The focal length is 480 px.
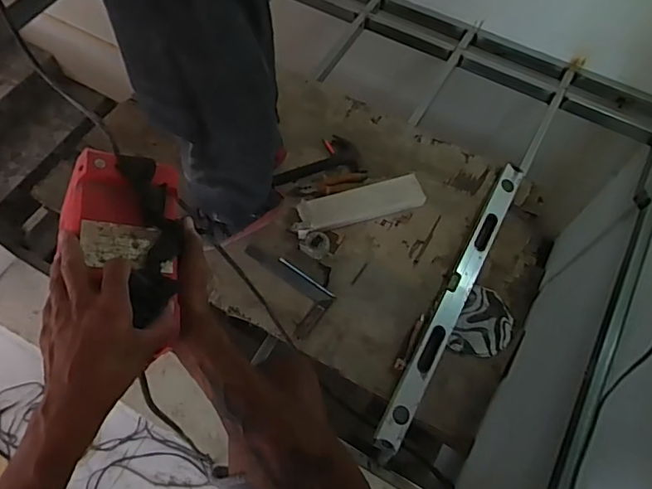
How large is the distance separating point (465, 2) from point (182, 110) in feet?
4.046

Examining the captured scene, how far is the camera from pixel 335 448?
485 millimetres

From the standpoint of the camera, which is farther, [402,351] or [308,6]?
[308,6]

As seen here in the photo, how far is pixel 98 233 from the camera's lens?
18.86 inches

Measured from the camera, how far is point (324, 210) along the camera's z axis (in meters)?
1.182

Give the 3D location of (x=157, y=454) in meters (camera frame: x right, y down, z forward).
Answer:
(-0.561, 0.699, 1.609)

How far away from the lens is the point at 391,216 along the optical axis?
1215 mm

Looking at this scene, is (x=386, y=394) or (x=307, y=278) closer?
(x=386, y=394)

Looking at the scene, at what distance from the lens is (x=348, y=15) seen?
5.118 ft

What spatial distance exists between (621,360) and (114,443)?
1.514 m

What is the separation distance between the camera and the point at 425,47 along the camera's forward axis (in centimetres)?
164.7

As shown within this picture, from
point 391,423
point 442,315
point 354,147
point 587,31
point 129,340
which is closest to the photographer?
point 129,340

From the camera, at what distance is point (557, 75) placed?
4.885 feet

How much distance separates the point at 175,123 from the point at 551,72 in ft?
4.051

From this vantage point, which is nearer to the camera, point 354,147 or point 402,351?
point 402,351

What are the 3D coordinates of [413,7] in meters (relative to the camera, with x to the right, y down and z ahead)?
(0.307, -0.833, 1.696)

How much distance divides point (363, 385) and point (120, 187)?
28.06 inches

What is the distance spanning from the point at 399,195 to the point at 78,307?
90.0cm

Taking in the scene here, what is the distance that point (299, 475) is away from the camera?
45.7 centimetres

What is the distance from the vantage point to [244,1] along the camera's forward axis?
0.676m

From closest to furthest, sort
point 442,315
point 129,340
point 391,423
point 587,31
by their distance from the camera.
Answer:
point 129,340
point 391,423
point 442,315
point 587,31

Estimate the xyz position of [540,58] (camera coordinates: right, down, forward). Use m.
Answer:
(0.667, -0.579, 1.506)

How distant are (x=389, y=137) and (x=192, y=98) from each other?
0.687 meters
